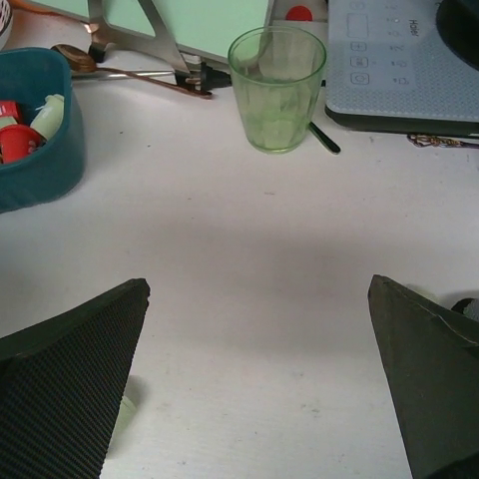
> From the gripper camera's point of view, where exactly is the green cup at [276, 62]? Please answer with x, y, z in cm using the axes x right, y up, z backward.
(1.8, 17.2, -37.3)
